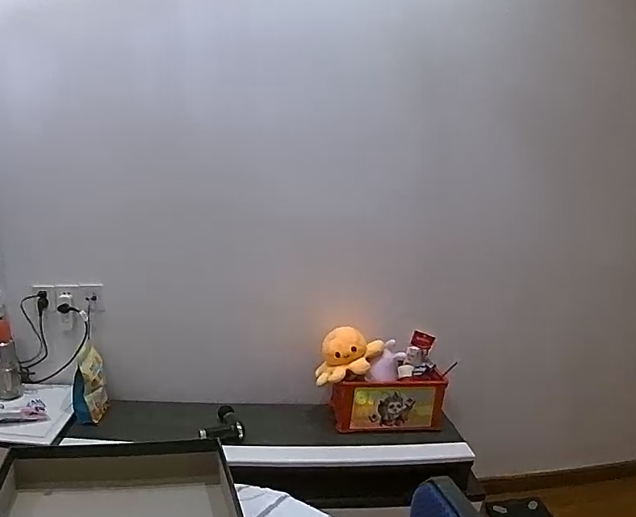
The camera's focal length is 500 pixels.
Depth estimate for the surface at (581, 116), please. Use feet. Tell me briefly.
Roughly 5.3 feet from the viewpoint.

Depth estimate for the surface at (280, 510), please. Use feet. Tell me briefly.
Roughly 1.8 feet from the viewpoint.

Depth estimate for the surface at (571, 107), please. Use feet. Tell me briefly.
Roughly 5.3 feet from the viewpoint.

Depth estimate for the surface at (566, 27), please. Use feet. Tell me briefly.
Roughly 5.2 feet from the viewpoint.

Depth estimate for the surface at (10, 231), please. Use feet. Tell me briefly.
Roughly 4.6 feet from the viewpoint.

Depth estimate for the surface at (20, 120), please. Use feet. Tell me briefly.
Roughly 4.5 feet from the viewpoint.

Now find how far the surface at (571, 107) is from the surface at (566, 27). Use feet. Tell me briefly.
Roughly 1.1 feet in a straight line.

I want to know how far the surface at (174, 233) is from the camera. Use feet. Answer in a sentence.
It's roughly 4.9 feet from the lens.

